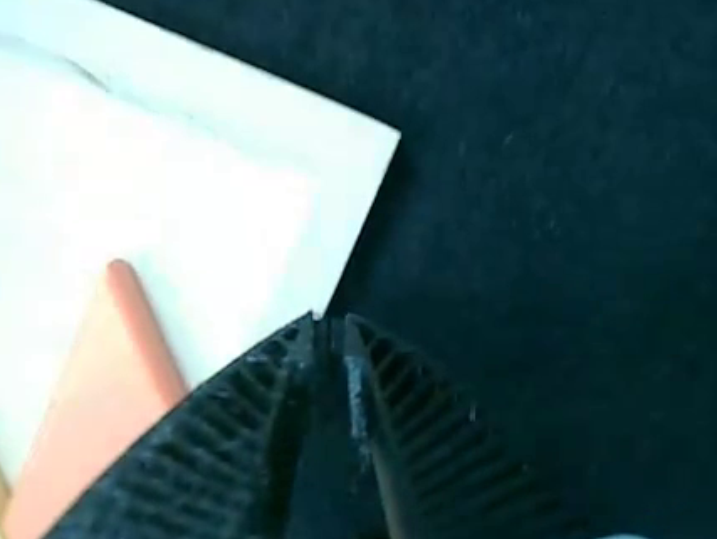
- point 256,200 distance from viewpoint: 12.6 cm
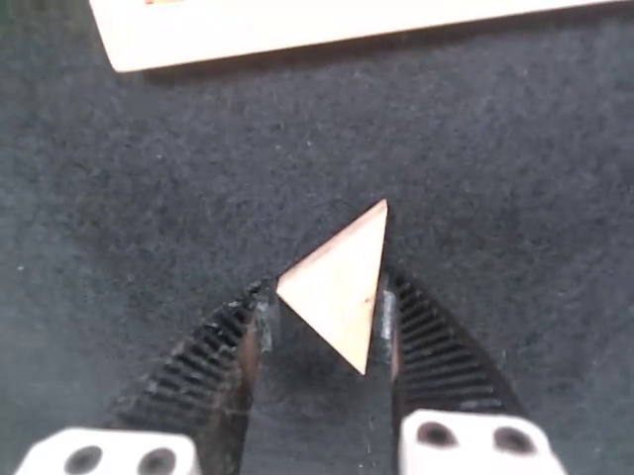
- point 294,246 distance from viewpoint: 11.1 cm
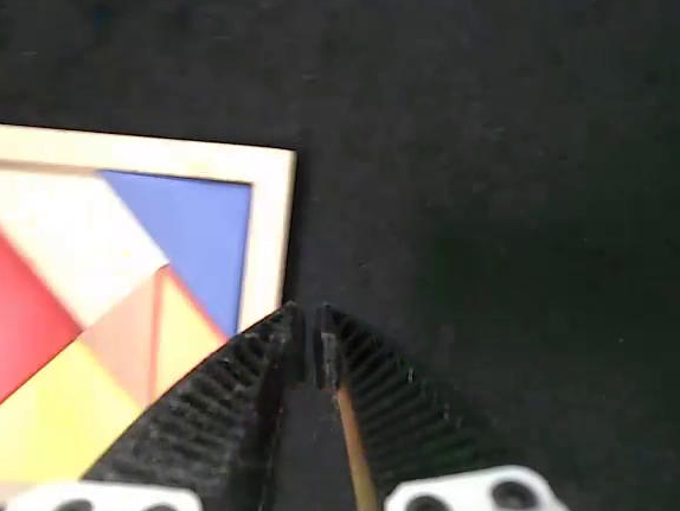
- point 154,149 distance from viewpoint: 16.0 cm
